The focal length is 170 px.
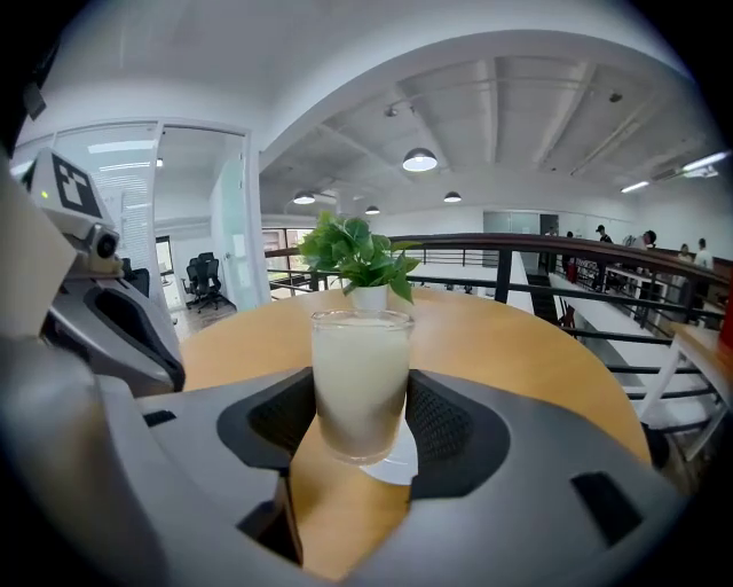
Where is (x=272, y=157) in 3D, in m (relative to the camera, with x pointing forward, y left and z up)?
(1.635, 1.114, 1.583)

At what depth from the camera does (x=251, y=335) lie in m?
0.386

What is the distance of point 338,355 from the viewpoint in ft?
0.243

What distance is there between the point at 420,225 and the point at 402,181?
5.521ft

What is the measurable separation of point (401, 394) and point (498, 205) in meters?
6.704

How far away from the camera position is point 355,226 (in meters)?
0.423

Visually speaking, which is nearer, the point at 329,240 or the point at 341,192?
the point at 329,240

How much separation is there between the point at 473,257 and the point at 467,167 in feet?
10.076

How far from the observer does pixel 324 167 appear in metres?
4.221

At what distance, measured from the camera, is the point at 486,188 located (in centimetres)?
447.4

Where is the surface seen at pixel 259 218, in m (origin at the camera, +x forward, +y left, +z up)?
(1.629, 1.139, 0.767)

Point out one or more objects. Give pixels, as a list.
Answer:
- white vaulted ceiling (515, 103)

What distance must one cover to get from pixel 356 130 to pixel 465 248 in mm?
3869

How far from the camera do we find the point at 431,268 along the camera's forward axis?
5897 millimetres

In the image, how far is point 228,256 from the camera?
2.016 m

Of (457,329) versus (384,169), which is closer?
(457,329)

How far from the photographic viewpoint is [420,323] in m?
0.420

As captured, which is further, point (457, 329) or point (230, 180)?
point (230, 180)
